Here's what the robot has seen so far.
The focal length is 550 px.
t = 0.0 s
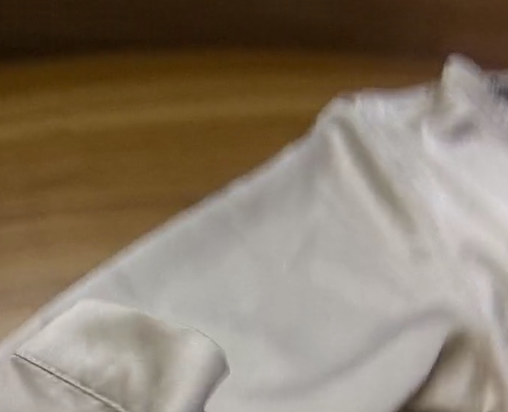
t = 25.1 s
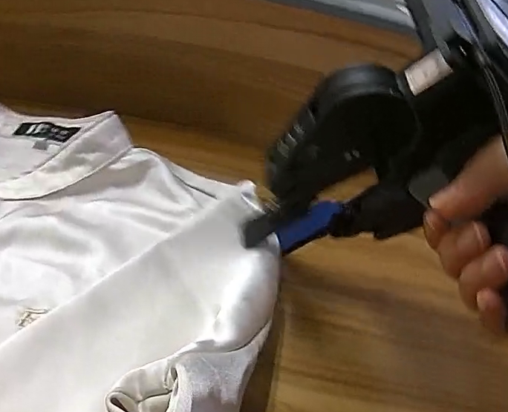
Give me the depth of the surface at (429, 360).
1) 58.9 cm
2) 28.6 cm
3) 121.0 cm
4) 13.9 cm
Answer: 2
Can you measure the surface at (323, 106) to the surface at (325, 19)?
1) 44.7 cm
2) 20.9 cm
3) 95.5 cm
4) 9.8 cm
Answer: 2
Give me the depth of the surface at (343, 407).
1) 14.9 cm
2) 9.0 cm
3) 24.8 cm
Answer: 3
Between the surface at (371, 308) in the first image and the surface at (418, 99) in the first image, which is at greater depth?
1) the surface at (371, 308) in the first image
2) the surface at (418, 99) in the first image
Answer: 2
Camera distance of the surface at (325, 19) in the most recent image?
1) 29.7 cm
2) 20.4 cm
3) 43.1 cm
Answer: 3
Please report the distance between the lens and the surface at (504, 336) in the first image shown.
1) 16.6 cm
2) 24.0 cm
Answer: 2
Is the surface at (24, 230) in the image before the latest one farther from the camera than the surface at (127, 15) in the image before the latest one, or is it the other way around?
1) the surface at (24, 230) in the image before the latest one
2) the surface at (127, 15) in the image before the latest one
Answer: 2
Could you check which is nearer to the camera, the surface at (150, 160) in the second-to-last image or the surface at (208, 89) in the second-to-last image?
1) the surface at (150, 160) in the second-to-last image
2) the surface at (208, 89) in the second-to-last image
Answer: 1
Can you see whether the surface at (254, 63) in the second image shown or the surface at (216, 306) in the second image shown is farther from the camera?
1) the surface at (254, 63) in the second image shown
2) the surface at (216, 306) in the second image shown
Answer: 1
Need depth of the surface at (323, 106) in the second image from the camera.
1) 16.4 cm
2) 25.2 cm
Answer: 2
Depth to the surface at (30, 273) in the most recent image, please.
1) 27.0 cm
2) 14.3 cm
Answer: 1
